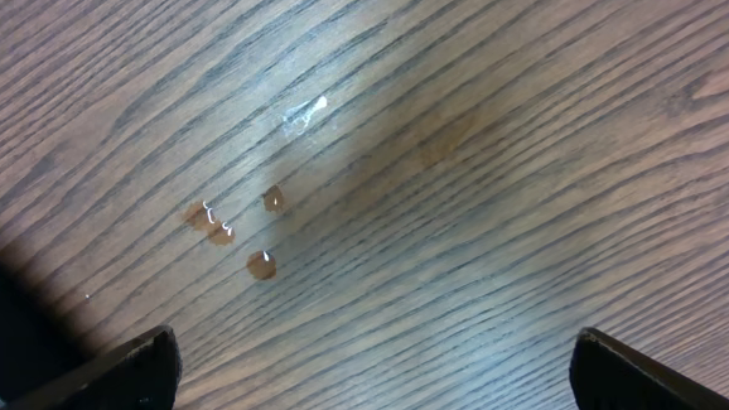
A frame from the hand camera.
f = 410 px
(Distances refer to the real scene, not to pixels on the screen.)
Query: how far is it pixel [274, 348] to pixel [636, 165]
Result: 183 mm
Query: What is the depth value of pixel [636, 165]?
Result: 172 mm
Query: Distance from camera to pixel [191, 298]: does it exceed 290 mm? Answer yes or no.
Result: no
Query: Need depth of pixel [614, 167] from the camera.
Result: 172 mm
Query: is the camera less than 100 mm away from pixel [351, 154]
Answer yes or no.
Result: no
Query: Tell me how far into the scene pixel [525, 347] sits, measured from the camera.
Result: 195 mm
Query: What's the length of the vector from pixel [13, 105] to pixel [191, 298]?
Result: 108 mm
